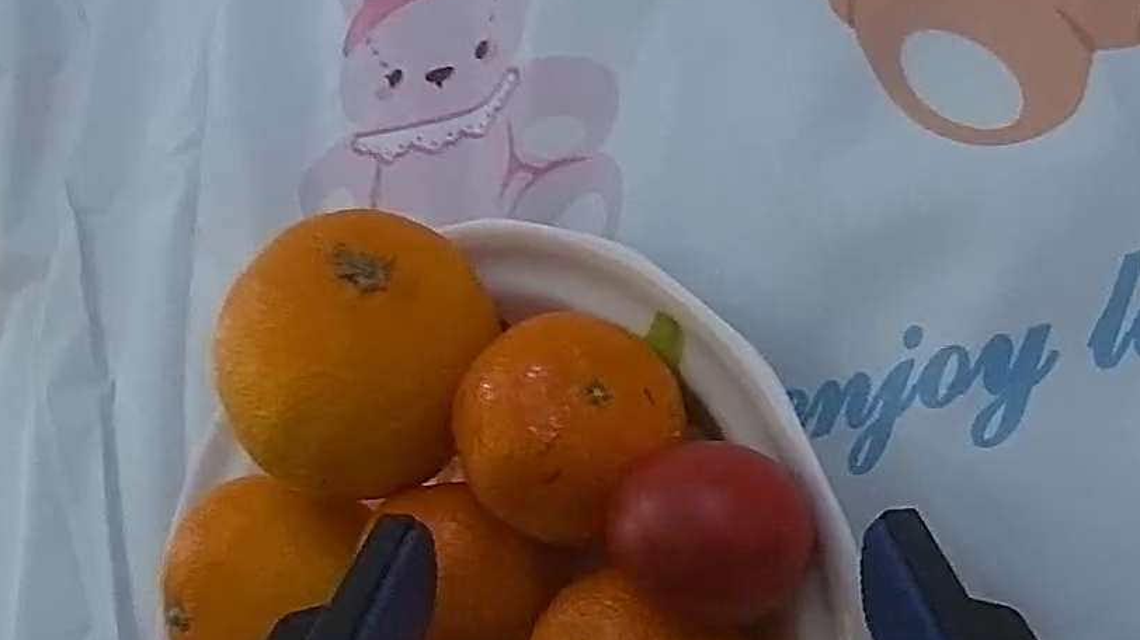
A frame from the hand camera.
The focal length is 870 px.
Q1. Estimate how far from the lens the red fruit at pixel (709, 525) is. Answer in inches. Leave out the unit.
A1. 5.1

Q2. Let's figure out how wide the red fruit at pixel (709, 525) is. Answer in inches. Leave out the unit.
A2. 1.3

